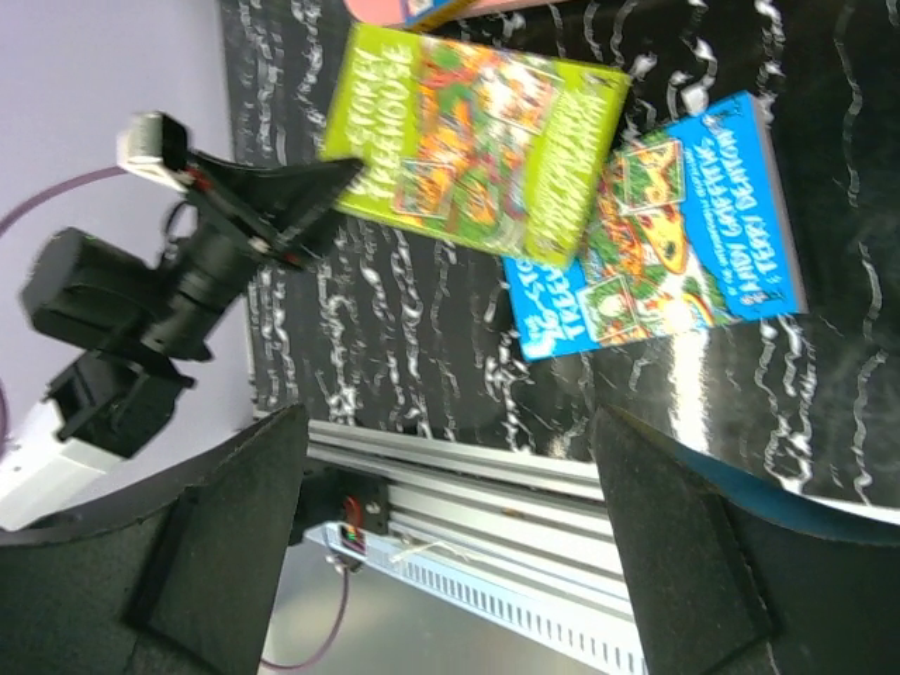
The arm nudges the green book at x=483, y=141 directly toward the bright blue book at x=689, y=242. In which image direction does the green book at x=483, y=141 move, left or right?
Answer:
right
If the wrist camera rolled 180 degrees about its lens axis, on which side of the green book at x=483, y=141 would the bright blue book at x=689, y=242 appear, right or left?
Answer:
left
